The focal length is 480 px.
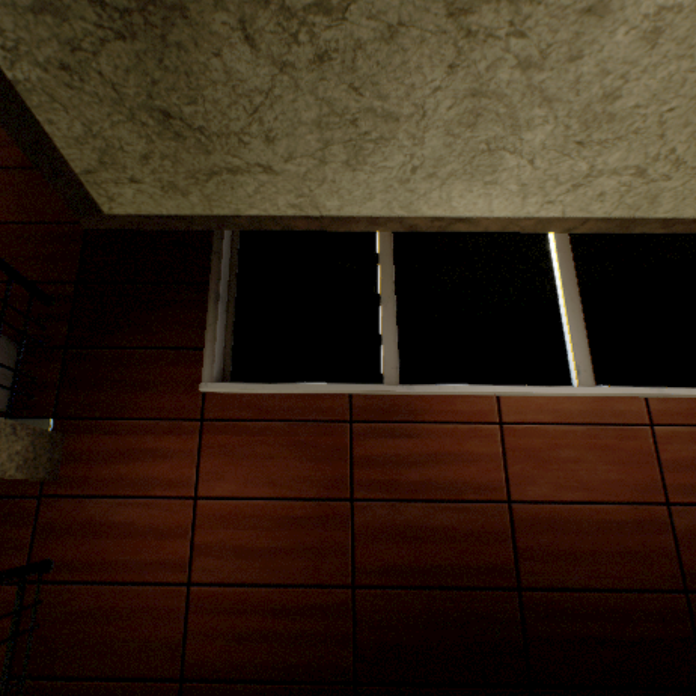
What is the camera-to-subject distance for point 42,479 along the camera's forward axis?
280 centimetres

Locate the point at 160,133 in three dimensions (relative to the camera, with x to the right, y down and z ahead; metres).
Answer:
(-1.06, -1.21, 2.61)

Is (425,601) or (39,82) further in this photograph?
(425,601)

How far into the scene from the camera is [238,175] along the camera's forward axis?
9.81 ft

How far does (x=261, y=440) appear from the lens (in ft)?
10.4

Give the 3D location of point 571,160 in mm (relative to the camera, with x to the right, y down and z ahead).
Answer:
(1320, -1126, 3003)

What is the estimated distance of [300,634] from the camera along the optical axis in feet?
9.40

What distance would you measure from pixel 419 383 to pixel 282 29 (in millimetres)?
2365

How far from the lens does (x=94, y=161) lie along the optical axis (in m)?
2.80

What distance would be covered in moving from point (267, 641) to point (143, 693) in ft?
2.46

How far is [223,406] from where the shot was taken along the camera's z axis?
3217 millimetres

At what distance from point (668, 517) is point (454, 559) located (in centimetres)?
139

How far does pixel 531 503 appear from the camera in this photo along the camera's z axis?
321 cm

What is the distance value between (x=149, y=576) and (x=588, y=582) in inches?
105

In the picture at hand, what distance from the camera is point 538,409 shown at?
340 centimetres

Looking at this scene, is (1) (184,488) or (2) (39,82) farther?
(1) (184,488)

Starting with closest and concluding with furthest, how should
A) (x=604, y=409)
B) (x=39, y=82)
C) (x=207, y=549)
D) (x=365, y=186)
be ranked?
1. (x=39, y=82)
2. (x=207, y=549)
3. (x=365, y=186)
4. (x=604, y=409)

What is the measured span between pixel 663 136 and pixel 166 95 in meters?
2.72

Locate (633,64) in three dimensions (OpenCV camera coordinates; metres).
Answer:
(1.31, -1.33, 2.36)

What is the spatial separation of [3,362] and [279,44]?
252cm

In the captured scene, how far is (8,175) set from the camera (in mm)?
3603

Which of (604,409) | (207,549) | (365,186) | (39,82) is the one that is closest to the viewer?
(39,82)

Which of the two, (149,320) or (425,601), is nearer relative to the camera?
(425,601)
